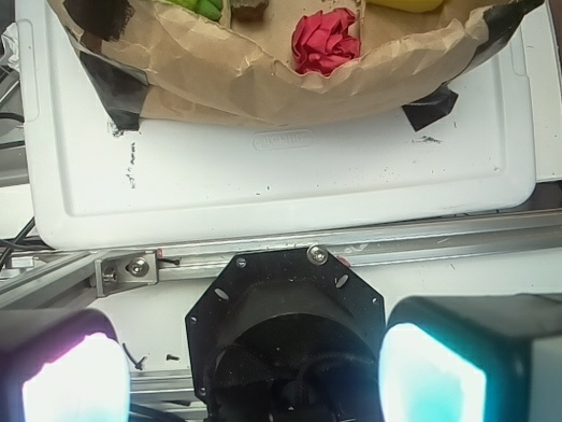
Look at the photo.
straight-line distance the white board at <291, 174> to pixel <517, 104> (inches) = 8.0
distance from pixel <515, 73> to pixel <366, 2> (inches) = 5.7
the white board at <291, 174> observed depth (inches) = 11.6
point-to-point distance pixel <24, 229>–pixel <238, 237> (inches) = 7.7
range to pixel <301, 249> (inches) = 11.3
range to pixel <407, 223> (inches) = 12.1
measured depth of pixel <238, 237> (inches) = 11.6
